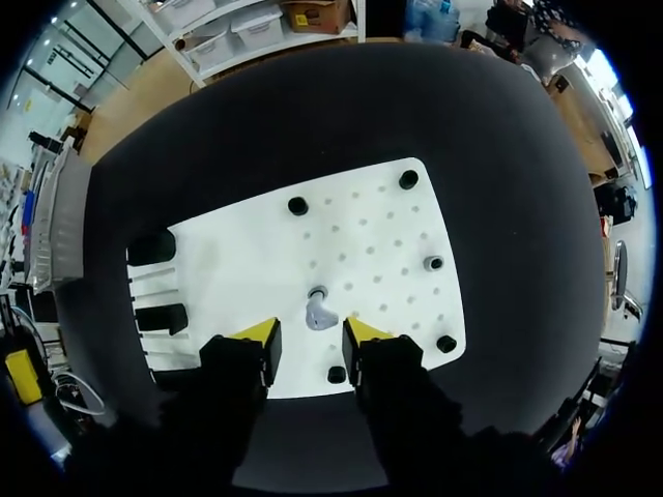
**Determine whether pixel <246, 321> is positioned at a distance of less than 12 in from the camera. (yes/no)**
yes

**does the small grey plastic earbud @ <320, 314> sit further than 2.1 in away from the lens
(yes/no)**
yes

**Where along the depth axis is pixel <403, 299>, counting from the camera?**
5.4 in

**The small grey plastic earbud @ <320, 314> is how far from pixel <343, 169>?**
4.2 in

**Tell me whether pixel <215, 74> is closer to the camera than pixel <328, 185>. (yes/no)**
no

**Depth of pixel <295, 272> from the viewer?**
5.8 in

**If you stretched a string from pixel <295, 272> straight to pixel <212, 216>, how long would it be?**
3.2 in

